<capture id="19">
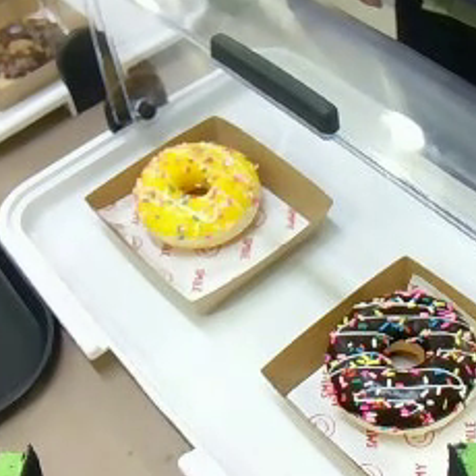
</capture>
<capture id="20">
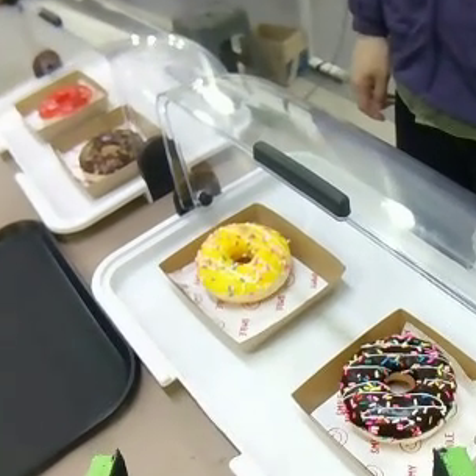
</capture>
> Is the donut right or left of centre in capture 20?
right
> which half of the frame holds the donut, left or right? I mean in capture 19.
right
